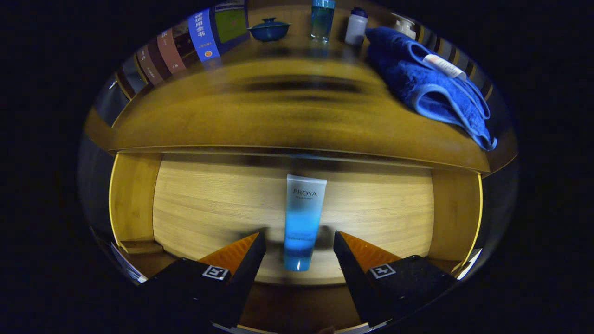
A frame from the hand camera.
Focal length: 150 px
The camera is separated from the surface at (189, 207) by 14.8 centimeters.
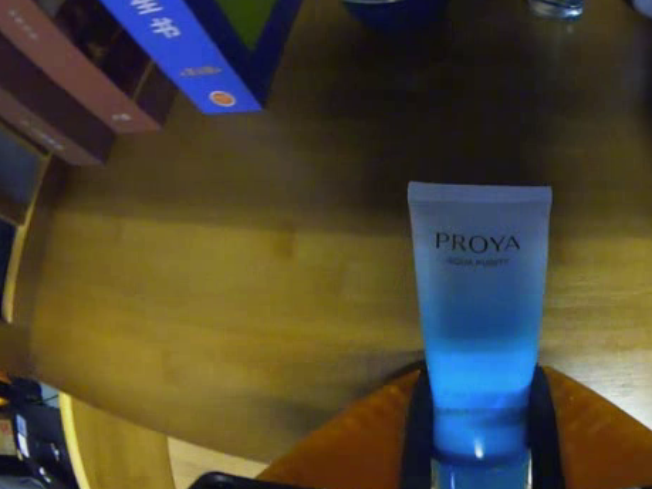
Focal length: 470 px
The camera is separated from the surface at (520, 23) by 20.0 centimeters.
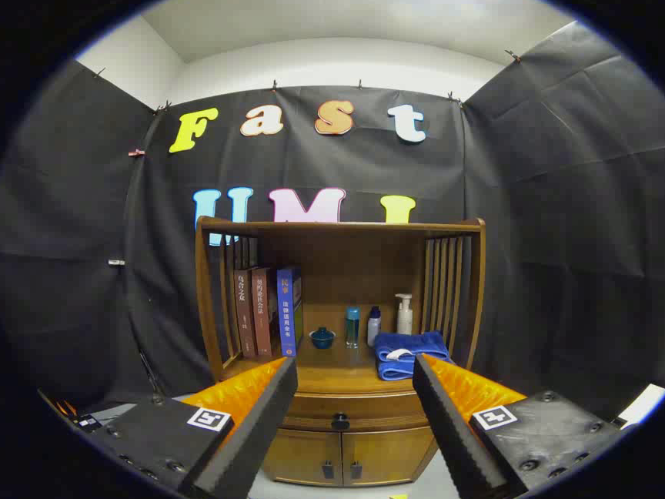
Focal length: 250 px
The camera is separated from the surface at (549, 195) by 63.5 centimeters.
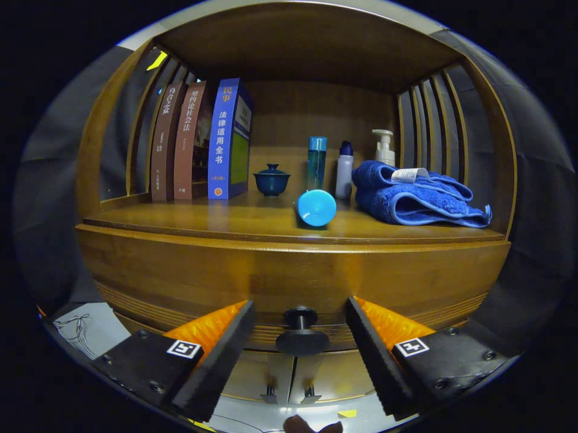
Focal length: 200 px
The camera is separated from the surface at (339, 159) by 37.5 centimeters.
